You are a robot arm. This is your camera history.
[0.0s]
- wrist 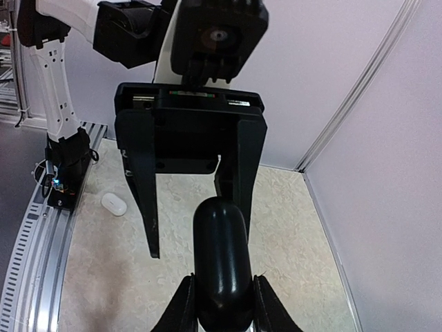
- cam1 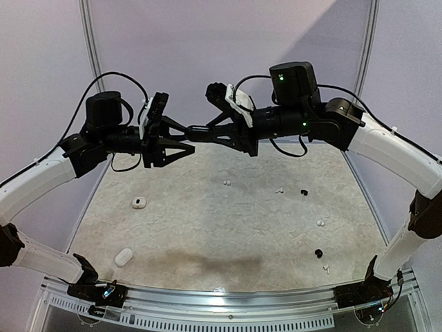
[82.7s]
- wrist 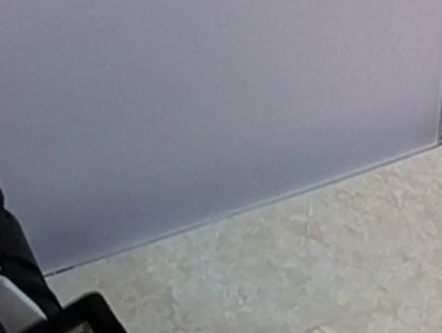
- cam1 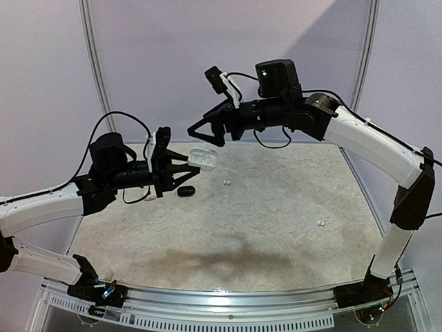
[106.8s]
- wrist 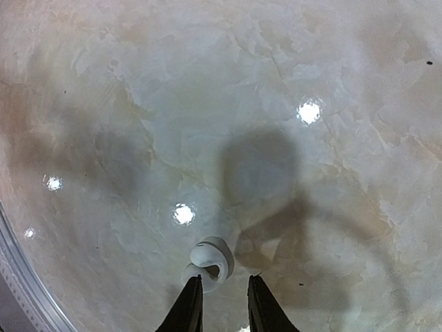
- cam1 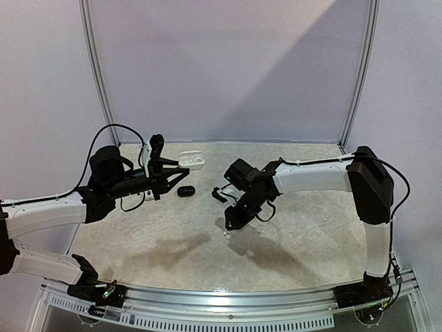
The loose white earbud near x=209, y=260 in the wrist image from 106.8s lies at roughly 4.3 inches from the camera.
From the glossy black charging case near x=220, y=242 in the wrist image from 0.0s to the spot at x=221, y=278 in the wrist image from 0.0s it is 0.6 inches.
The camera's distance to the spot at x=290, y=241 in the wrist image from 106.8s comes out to 4.3 inches.
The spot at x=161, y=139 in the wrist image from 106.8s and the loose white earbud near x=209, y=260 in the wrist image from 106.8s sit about 2.6 inches from each other.
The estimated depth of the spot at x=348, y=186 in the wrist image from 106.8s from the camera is 3.9 inches.
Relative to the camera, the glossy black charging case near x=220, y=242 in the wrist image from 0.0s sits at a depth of 3.6 inches.
